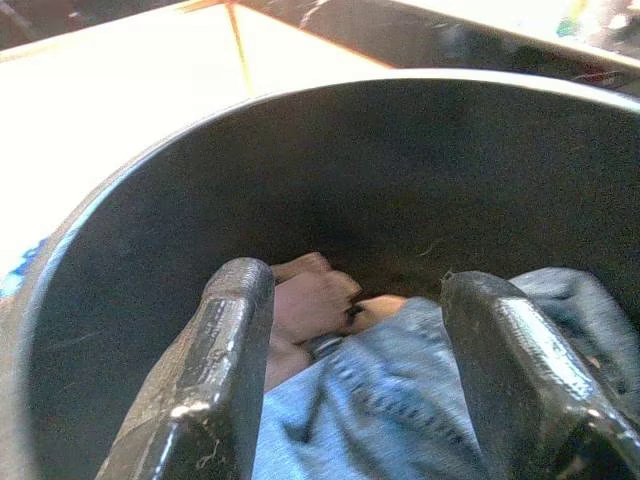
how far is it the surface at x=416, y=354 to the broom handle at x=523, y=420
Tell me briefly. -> This photo doesn't show any broom handle.
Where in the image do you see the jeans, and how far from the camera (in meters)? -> x=399, y=409, 0.226 m
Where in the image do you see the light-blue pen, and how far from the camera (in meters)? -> I don't see a light-blue pen.
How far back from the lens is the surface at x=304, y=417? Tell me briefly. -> I'd say 0.245 m.
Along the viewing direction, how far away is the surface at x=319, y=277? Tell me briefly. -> Around 0.295 m.
